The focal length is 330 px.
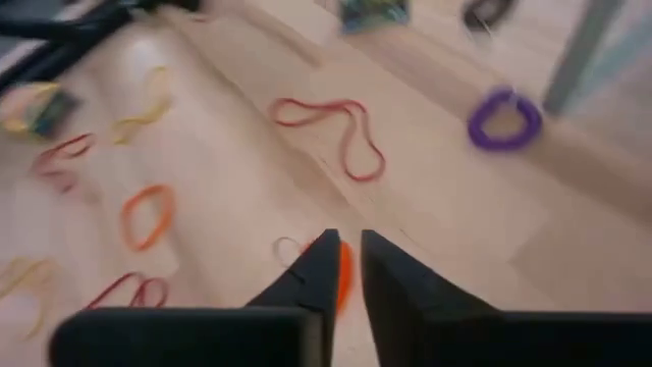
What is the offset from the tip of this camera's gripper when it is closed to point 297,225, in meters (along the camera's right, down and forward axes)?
(-0.030, 0.013, 0.154)

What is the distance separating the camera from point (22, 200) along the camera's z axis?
38.0cm

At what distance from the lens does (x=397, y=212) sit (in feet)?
0.80

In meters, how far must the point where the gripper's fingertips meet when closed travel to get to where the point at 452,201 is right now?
0.15

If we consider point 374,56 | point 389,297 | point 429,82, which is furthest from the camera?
point 374,56

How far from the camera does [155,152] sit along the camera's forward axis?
0.35m

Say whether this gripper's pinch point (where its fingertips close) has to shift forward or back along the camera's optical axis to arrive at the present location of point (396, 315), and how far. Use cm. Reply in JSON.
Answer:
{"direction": "back", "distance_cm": 4.0}

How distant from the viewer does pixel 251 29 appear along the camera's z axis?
0.40 m

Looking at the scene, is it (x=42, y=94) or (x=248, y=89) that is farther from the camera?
(x=42, y=94)

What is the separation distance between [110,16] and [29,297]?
1.312ft

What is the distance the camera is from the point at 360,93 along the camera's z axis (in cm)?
30.4

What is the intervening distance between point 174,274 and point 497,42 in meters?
0.34

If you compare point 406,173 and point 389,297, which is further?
point 406,173

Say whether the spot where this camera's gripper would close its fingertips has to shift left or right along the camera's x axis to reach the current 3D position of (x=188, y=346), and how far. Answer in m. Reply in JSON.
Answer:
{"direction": "left", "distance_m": 0.025}

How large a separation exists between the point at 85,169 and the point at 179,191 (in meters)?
0.15

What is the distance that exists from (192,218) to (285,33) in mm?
231

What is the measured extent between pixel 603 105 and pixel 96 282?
436mm

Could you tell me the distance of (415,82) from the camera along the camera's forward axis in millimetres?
291

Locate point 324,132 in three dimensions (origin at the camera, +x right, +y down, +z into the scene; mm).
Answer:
(2, -48, 296)

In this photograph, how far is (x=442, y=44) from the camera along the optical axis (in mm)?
301

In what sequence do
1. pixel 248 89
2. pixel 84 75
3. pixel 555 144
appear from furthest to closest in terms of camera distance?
pixel 84 75
pixel 248 89
pixel 555 144

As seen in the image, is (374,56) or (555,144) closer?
(555,144)

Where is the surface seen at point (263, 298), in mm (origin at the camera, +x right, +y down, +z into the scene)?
(-11, 21, 63)

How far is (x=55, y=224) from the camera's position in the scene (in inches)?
13.62

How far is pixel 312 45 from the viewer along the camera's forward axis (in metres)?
0.35

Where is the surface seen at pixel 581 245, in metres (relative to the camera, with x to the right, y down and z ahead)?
(0.159, 0.036, 0.200)

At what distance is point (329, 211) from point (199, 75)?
0.25 meters
